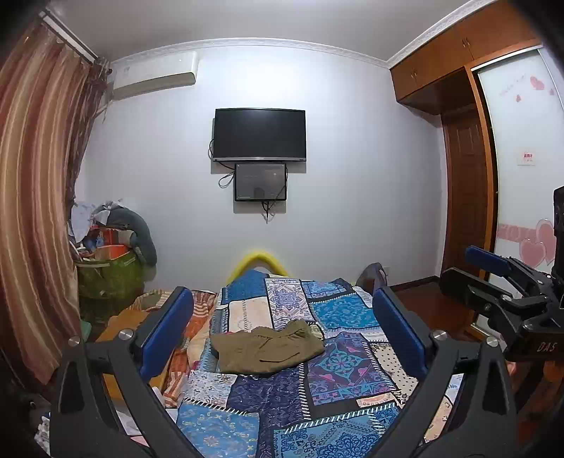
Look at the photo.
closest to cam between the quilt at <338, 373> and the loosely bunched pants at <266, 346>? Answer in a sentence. For the quilt at <338, 373> versus the loosely bunched pants at <266, 346>, closer to the camera is the quilt.
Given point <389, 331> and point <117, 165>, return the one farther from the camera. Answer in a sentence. As for point <389, 331> and point <117, 165>, the farther away is point <117, 165>.
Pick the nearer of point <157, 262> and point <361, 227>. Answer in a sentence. Between point <157, 262> and point <361, 227>, the one more in the foreground is point <157, 262>.
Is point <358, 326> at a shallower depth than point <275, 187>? Yes.
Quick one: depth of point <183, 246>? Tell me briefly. The camera sees point <183, 246> at a depth of 1.64 m.
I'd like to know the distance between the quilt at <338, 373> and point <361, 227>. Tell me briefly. From the quilt at <338, 373> to point <361, 227> it is 1.62 m.
